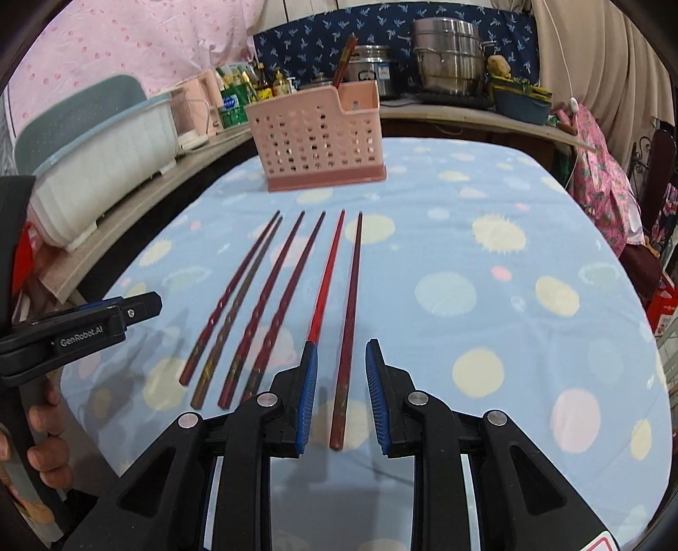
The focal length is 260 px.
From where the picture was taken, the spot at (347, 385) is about 0.155 m away.
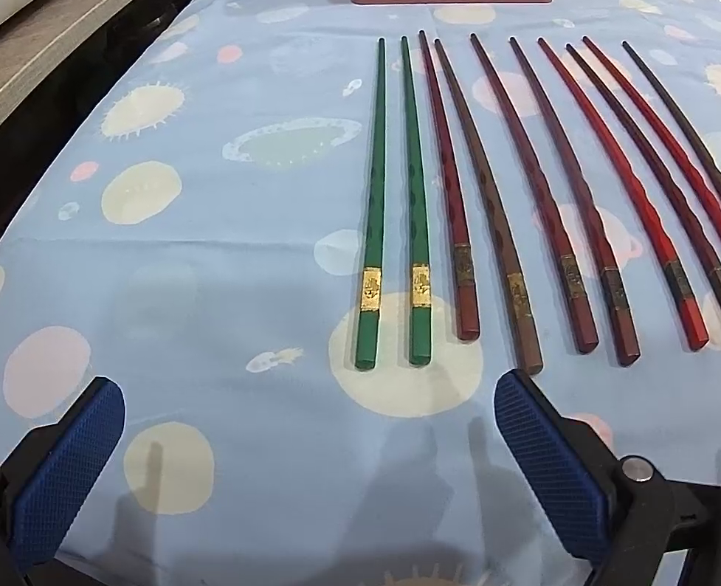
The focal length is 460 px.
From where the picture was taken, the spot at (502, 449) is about 0.136 m away.
